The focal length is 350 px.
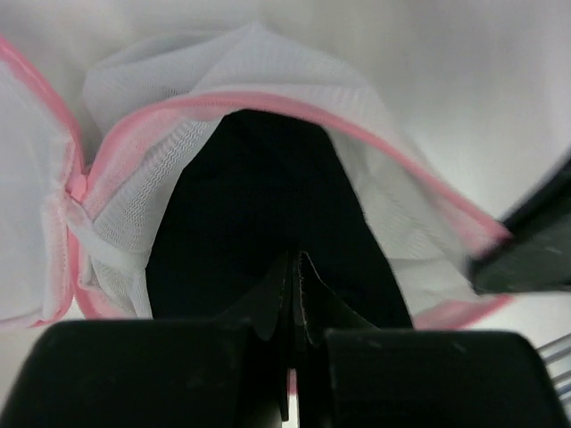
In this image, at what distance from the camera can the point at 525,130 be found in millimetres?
261

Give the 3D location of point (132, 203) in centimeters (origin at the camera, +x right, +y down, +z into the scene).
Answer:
(-7.5, -0.5, 16.6)

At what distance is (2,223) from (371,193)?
0.670ft

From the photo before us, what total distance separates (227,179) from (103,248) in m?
0.07

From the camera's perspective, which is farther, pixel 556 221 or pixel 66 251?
pixel 66 251

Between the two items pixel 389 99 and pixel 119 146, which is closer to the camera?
pixel 119 146

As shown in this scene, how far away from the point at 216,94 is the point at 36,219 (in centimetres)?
13.1

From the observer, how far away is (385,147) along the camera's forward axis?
12.8 centimetres

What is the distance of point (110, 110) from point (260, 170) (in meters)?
0.09

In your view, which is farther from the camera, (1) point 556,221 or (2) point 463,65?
(2) point 463,65

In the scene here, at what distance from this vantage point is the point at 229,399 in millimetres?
32

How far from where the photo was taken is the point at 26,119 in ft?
0.57

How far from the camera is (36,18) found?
6.87 inches

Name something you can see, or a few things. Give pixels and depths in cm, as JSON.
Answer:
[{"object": "open laundry bag", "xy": [135, 174], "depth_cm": 16.3}]

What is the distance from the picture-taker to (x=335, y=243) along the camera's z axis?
0.18m

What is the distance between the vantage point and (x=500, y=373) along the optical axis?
0.101ft

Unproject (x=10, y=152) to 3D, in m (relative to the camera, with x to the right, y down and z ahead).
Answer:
(-0.147, -0.032, 0.180)

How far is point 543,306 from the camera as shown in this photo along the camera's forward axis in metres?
0.32
